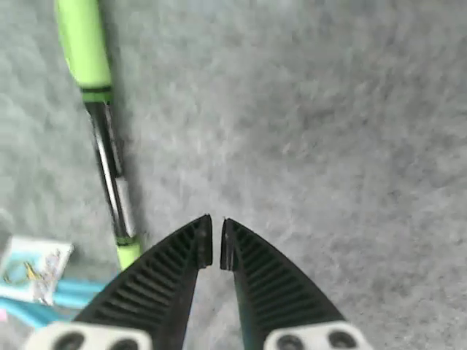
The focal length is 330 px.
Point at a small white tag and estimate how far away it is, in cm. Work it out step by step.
Location: (33, 262)
Edge pixels: (30, 301), (38, 239)
Span in the image = √((38 − 30)² + (301 − 239)²) = 63 px
True span ≈ 3.1 cm
Distance = focal length × true span ÷ span in the image = 330 × 3.1 ÷ 63 = 16.2 cm
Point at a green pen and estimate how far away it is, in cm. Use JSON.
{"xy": [78, 16], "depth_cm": 12.2}
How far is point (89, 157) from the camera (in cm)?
15.3
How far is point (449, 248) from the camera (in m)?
0.163
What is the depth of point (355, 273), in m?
0.169
